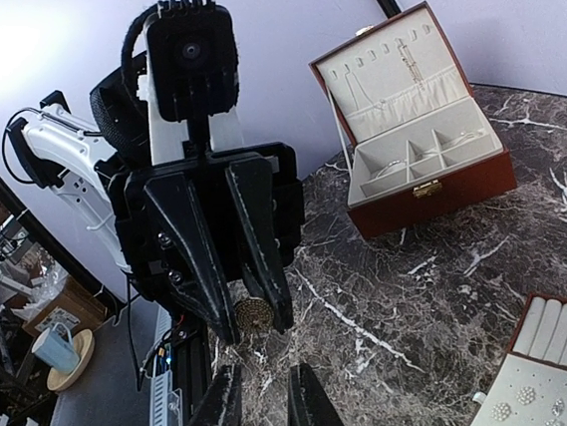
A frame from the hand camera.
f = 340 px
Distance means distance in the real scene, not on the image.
| est. distance pixel (316, 142) to pixel (163, 245) | 68 centimetres |
| est. distance pixel (331, 82) to pixel (479, 70) | 34 centimetres |
| est. distance pixel (438, 117) to pixel (432, 263) | 26 centimetres |
| viewer distance to pixel (432, 263) | 38 centimetres |
| camera range gap pixel (300, 162) over pixel (331, 82) | 24 centimetres |
| camera-nearest of pixel (316, 142) and pixel (438, 117) | Pixel (438, 117) |
